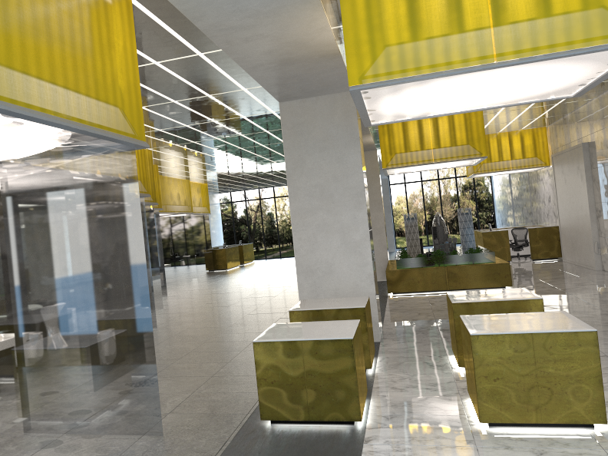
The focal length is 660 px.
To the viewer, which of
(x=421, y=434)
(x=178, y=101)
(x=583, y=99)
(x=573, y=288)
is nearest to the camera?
(x=421, y=434)

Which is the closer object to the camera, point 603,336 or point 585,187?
point 603,336

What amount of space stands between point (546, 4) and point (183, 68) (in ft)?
22.9

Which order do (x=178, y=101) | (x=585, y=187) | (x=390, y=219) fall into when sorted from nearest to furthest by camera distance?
(x=178, y=101) → (x=585, y=187) → (x=390, y=219)

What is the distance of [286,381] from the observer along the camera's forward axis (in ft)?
28.6

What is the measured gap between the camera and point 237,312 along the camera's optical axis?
21.0 metres

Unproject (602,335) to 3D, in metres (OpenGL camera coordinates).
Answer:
(5.44, -2.03, -13.97)

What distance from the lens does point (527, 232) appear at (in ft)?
111

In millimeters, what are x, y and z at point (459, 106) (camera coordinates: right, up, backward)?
(2224, 1801, -10483)

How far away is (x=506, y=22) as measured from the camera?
7.72 metres

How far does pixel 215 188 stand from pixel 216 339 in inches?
1328

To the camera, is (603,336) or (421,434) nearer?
(421,434)

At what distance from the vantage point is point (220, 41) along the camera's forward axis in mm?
9429

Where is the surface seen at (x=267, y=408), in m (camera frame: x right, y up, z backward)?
(-0.50, -2.37, -8.76)

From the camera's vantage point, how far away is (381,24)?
25.8ft

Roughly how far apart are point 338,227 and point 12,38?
9893 mm

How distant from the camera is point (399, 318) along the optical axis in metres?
17.8

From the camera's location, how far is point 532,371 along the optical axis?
27.4 feet

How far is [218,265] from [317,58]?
111ft

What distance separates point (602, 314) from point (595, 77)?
27.8 feet

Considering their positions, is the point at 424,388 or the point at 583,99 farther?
the point at 583,99

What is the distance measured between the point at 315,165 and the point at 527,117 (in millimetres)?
15633

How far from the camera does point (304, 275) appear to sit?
14784mm
